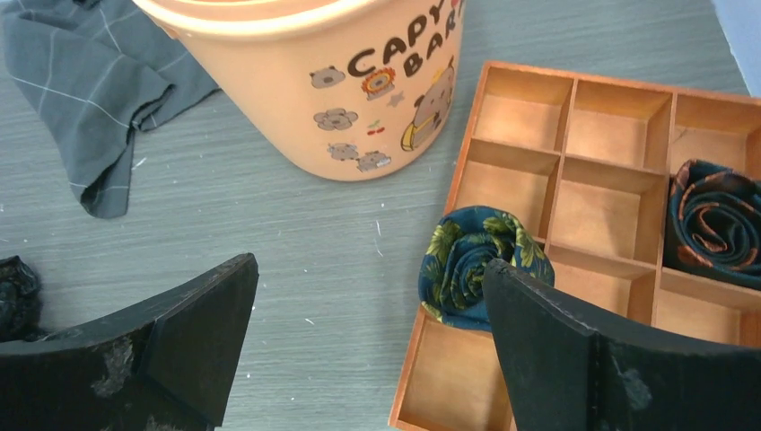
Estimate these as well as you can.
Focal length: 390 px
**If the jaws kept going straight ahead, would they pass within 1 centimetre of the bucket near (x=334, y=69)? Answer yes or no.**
no

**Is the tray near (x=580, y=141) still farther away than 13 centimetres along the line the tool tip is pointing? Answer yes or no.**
yes

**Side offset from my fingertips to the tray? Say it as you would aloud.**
right: twenty-one centimetres

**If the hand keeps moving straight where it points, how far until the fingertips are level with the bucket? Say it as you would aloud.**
thirteen centimetres

